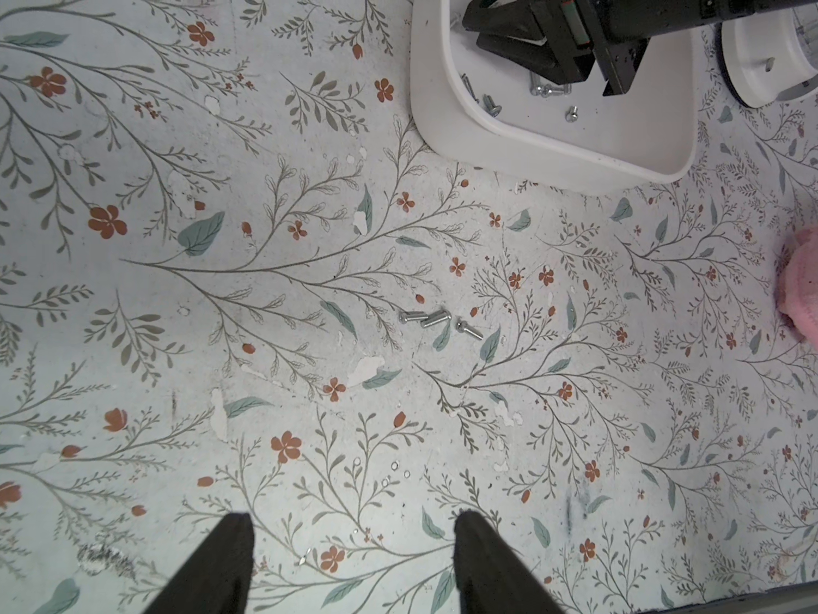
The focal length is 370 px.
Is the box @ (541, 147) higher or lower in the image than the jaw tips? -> Higher.
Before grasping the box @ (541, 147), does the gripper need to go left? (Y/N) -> N.
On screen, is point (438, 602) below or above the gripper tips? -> Below.
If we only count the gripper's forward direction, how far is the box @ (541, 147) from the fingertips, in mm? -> 201
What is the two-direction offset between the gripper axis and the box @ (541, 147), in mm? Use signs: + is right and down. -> (119, -77)
